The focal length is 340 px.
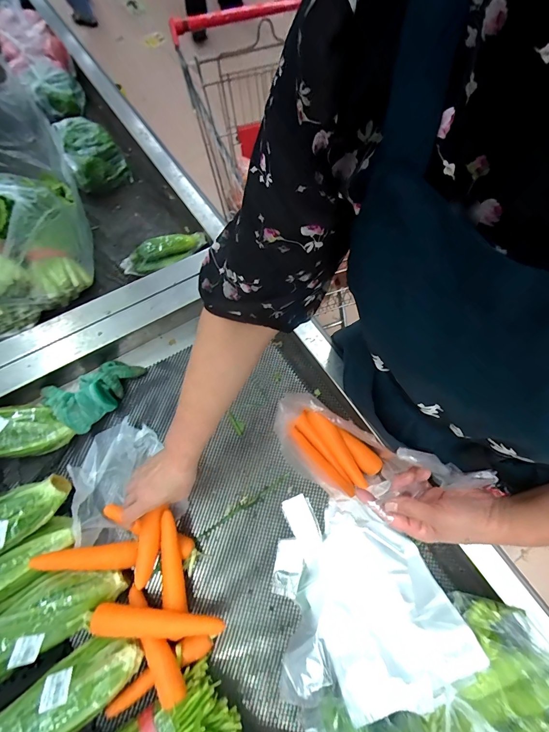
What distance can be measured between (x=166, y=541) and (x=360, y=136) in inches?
22.20

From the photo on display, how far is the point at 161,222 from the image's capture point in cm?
91.4

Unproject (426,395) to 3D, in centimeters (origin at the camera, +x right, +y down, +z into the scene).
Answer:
(14.0, 2.7, 31.2)

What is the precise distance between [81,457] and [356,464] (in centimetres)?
49.5

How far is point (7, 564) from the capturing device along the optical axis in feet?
1.544

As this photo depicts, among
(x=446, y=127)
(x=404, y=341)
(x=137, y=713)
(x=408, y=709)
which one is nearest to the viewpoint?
(x=446, y=127)

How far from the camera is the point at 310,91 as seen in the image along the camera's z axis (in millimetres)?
189

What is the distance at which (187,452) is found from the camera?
18.13 inches

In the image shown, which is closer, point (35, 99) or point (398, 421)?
point (398, 421)

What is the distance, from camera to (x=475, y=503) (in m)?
0.373

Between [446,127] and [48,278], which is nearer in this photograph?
[446,127]

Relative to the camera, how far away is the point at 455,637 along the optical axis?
1.584 ft

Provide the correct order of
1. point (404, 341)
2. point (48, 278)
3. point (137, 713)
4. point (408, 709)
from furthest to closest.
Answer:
point (48, 278) → point (137, 713) → point (408, 709) → point (404, 341)

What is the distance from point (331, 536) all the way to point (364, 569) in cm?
6.8

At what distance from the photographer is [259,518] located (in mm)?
596

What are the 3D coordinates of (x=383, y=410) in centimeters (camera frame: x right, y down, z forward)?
(14.4, 5.9, 44.7)

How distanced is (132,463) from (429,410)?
0.510 meters

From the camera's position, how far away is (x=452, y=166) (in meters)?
0.182

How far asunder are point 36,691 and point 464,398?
61.7cm

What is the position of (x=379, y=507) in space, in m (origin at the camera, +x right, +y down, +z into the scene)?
(0.127, 0.171, 0.410)

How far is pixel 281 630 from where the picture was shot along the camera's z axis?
20.98 inches

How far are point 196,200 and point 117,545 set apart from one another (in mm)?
757
